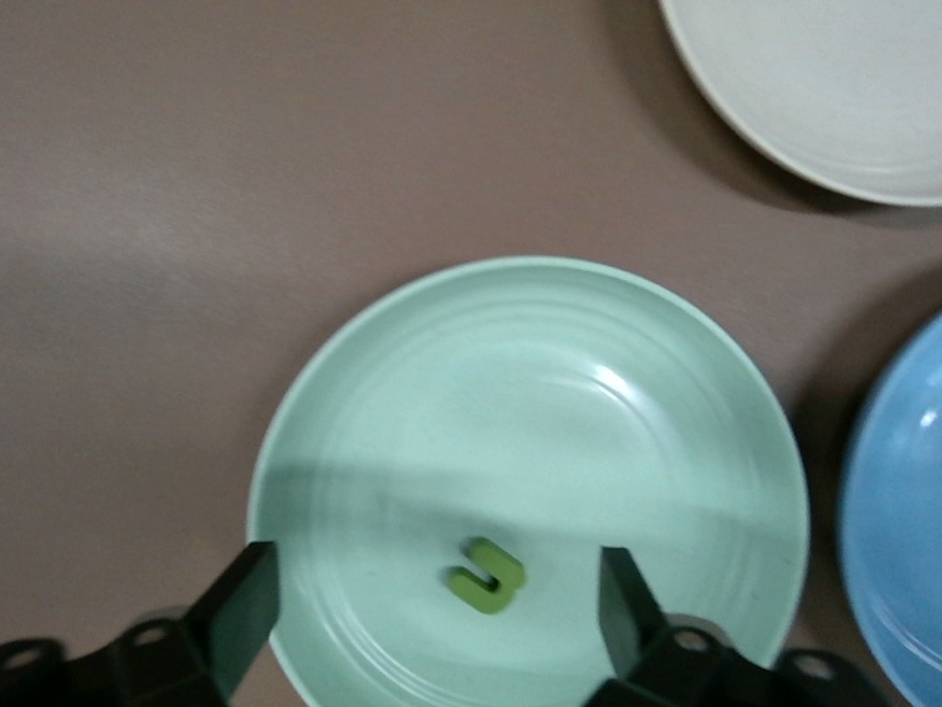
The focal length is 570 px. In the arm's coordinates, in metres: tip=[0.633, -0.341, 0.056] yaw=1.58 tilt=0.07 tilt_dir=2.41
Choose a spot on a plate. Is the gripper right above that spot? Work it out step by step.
Plate: at (548, 408)
Going straight down, the gripper lands at: (442, 514)
Error right in the image ≈ 0.041 m
Error up in the image ≈ 0.041 m
Image right, in the arm's axes = (cos(yaw), sin(yaw)) = (cos(1.58), sin(1.58)) = (-0.009, 1.000)
Image up, in the arm's axes = (-sin(yaw), cos(yaw)) = (-1.000, -0.009)
Move = error right * image right + error up * image up = 0.041 * (-0.009, 1.000) + 0.041 * (-1.000, -0.009) = (-0.041, 0.041) m
Target = tip + move = (0.633, -0.341) + (-0.041, 0.041) = (0.592, -0.300) m
Length of the move = sqrt((-0.041)^2 + 0.041^2) = 0.058 m
Lined up (within 0.02 m)? 0.058 >= 0.02, so no
